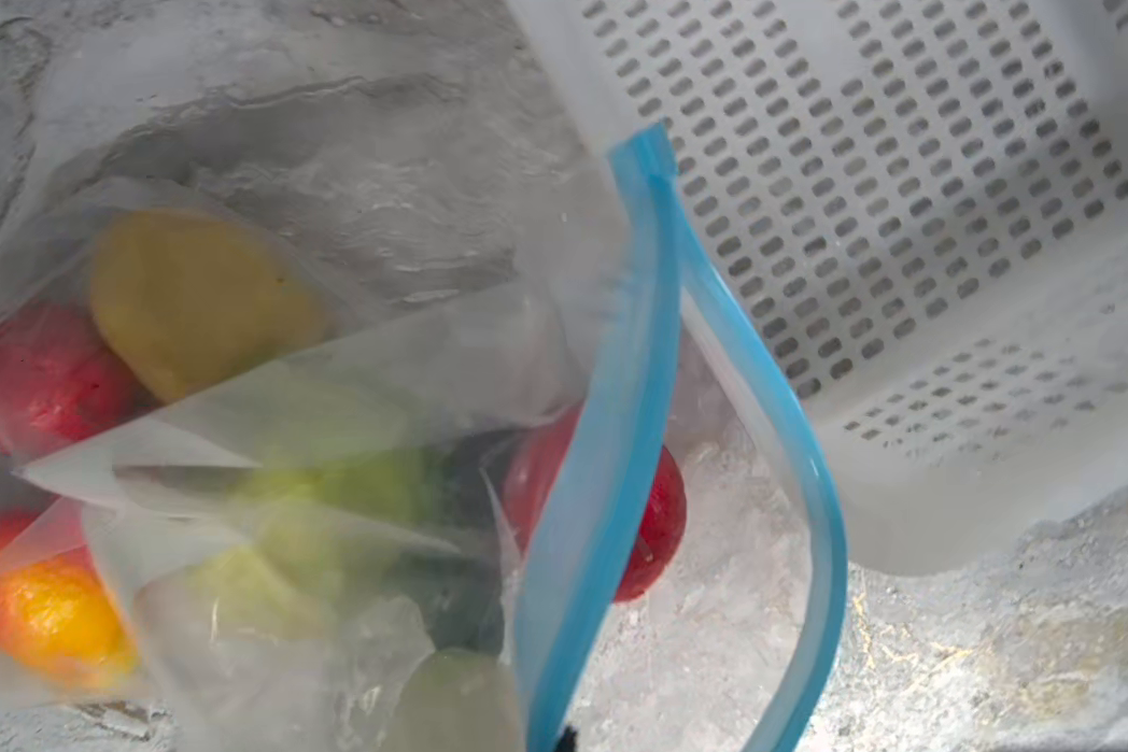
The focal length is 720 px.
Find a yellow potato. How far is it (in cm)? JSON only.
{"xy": [201, 309], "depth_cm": 27.7}
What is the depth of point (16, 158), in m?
0.322
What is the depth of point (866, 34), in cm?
31.4
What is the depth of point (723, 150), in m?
0.317
